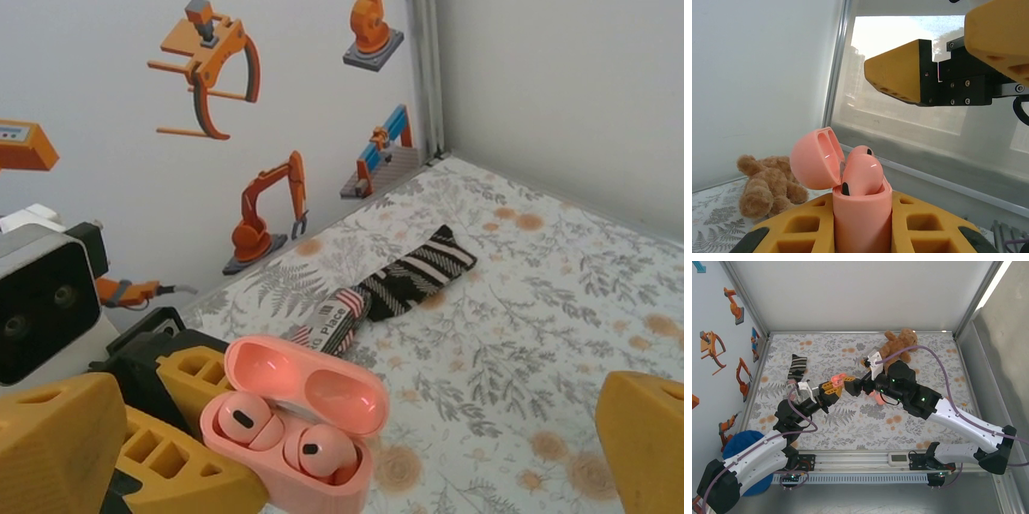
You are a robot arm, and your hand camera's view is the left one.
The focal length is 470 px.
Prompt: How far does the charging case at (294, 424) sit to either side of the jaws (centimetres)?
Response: About 2.2 cm left.

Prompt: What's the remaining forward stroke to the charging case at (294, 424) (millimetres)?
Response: The charging case at (294, 424) is 44 mm ahead.

